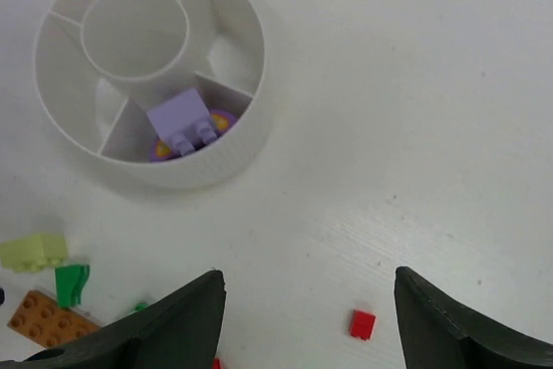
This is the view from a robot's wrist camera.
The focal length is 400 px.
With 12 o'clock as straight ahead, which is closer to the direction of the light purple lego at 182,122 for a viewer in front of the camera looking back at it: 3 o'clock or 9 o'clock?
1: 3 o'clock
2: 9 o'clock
1

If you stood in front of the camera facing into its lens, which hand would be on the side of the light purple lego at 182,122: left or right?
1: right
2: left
1

